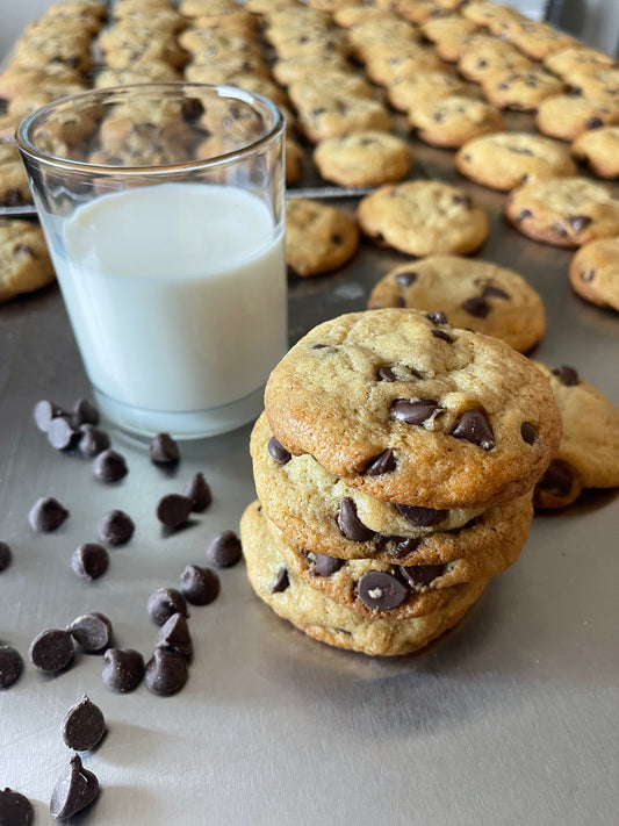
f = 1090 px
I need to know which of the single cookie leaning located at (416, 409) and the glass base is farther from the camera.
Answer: the glass base
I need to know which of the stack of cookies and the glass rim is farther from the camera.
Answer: the glass rim
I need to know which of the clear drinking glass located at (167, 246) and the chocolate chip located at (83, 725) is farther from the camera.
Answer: the clear drinking glass
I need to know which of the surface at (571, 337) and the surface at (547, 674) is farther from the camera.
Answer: the surface at (571, 337)
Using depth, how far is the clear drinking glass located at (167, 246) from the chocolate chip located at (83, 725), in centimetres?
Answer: 13.3 cm
